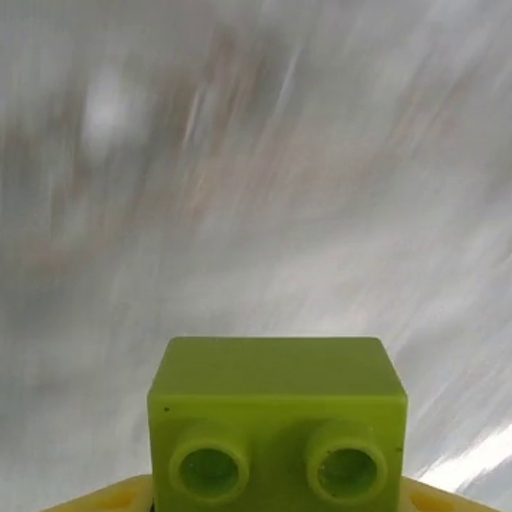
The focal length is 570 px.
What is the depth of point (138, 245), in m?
0.18
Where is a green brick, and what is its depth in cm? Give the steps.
Pixel: (276, 433)
Edges: (154, 490), (397, 490)
Span in pixels = 397 − 154 = 243 px
Actual span ≈ 3.1 cm
Distance = focal length × actual span ÷ span in pixels = 570 × 3.1 ÷ 243 = 7.3 cm
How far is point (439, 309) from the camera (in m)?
0.20
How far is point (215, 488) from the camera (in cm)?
7.1
